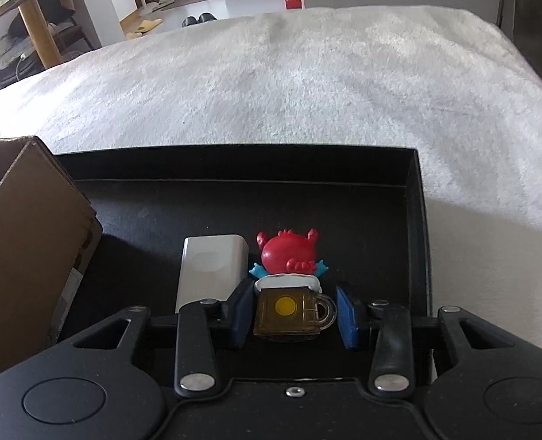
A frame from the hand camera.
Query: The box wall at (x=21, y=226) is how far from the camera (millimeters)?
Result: about 150 millimeters
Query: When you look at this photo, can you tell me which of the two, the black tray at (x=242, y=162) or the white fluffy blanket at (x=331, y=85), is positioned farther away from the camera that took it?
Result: the white fluffy blanket
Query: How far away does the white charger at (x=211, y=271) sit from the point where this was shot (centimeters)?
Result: about 17.5 centimeters
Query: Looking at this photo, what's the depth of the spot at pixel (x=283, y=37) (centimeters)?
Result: about 41.3 centimeters
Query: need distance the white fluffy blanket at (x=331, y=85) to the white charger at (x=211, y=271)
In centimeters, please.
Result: about 23.2 centimeters
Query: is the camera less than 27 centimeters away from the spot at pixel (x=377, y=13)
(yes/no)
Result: no
